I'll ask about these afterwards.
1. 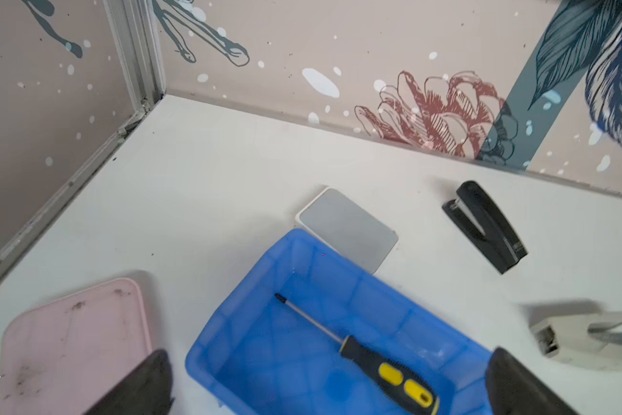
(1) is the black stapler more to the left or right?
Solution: right
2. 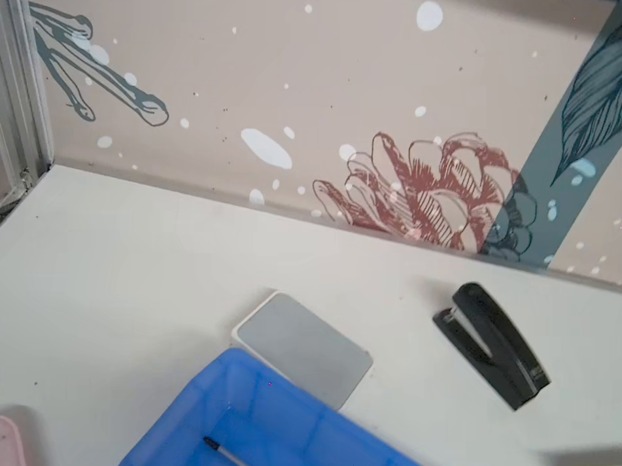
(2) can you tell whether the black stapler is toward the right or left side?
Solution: right
